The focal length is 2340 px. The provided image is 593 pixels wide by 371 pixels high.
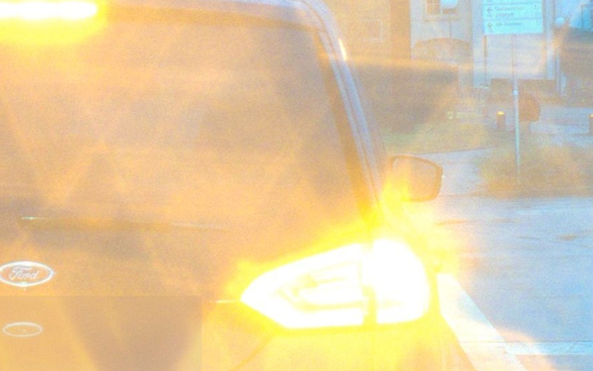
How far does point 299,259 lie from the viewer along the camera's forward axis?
4738 mm

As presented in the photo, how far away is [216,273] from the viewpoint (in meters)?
4.76

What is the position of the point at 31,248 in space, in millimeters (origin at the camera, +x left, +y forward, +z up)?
(531, 4710, -124)

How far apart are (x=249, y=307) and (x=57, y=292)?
400 mm

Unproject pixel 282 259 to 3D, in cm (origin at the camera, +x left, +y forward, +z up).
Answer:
(3, 475, -15)

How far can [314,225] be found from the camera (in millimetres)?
4690

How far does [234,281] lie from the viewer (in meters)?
4.77

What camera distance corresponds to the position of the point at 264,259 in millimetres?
4752

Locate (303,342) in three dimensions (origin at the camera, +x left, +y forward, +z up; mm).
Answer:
(-14, 4792, -318)

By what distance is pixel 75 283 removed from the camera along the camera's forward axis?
4.74 meters

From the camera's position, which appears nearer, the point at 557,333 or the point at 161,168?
the point at 161,168

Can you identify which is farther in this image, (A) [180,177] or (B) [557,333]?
(B) [557,333]

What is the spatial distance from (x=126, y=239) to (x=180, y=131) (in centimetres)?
24

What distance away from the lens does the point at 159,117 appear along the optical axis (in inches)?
187

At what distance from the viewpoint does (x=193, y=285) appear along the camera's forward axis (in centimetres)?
478

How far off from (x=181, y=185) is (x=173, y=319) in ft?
0.89

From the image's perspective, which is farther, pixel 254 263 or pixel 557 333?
pixel 557 333

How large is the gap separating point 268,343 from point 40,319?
47 centimetres

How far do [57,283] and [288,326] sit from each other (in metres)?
0.48

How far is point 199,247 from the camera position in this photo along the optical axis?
475 centimetres

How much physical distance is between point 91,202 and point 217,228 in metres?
0.26
